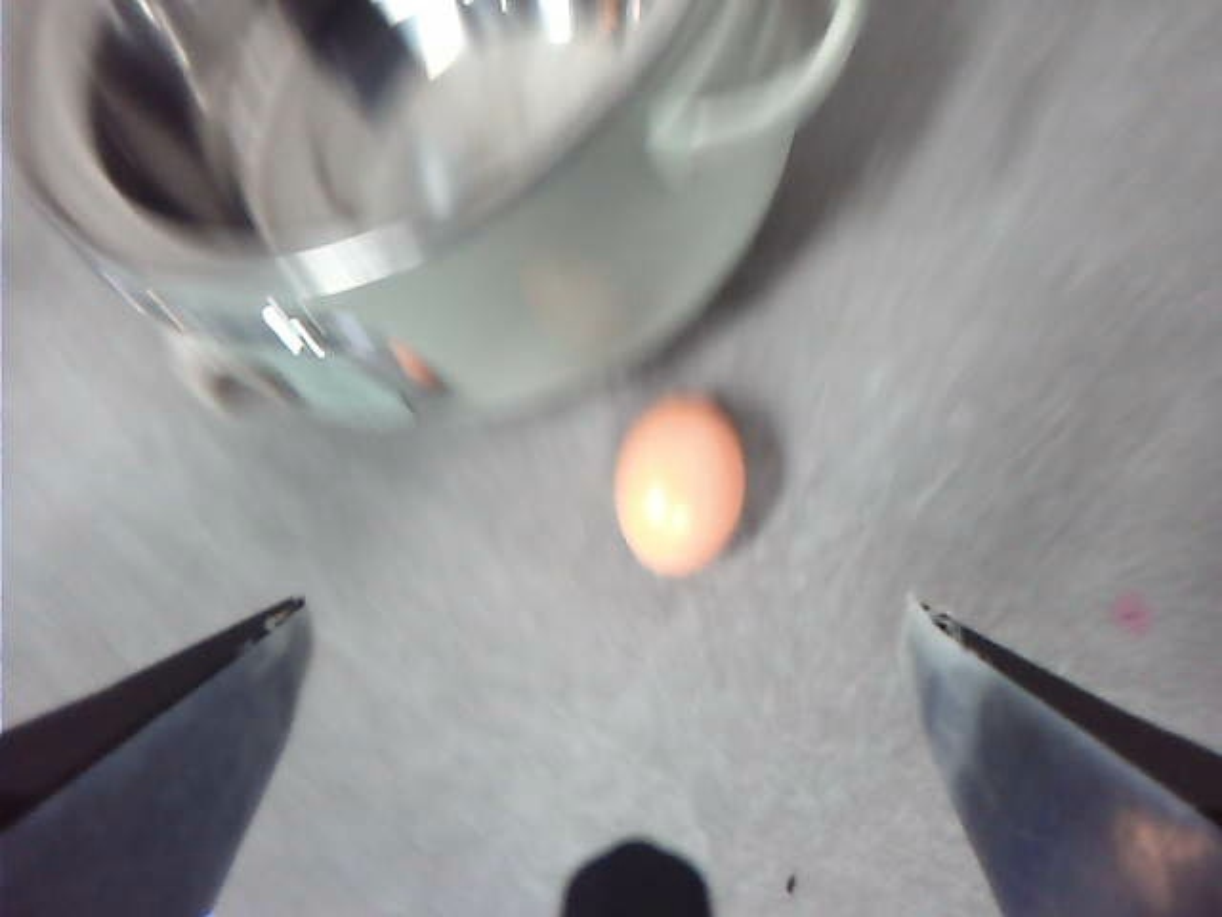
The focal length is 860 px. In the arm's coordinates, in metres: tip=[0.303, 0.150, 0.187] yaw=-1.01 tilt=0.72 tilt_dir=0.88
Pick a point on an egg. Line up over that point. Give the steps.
Egg: at (680, 469)
Going straight down, the gripper lands at: (754, 677)
Gap right in the image: about -0.016 m
Gap up in the image: about 0.062 m
Image right, in the arm's axes = (cos(yaw), sin(yaw)) = (cos(-1.01), sin(-1.01)) = (0.532, -0.847)
Image up, in the arm's axes = (-sin(yaw), cos(yaw)) = (0.847, 0.532)
Move = gap right * image right + gap up * image up = -0.016 * (0.532, -0.847) + 0.062 * (0.847, 0.532) = (0.044, 0.047) m
New position = tip + move = (0.303, 0.150) + (0.044, 0.047) = (0.347, 0.197) m
Length of the move = sqrt(0.044^2 + 0.047^2) = 0.064 m
Already lined up (within 0.02 m)? 0.064 >= 0.02, so no
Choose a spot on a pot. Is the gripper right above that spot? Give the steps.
Pot: at (592, 191)
Going straight down, the gripper lands at: (754, 677)
Gap right in the image: about -0.023 m
Gap up in the image: about 0.114 m
Image right, in the arm's axes = (cos(yaw), sin(yaw)) = (cos(-1.01), sin(-1.01)) = (0.532, -0.847)
Image up, in the arm's axes = (-sin(yaw), cos(yaw)) = (0.847, 0.532)
Move = gap right * image right + gap up * image up = -0.023 * (0.532, -0.847) + 0.114 * (0.847, 0.532) = (0.084, 0.080) m
New position = tip + move = (0.303, 0.150) + (0.084, 0.080) = (0.387, 0.230) m
Length of the move = sqrt(0.084^2 + 0.080^2) = 0.116 m
Lined up (within 0.02 m)? 0.116 >= 0.02, so no
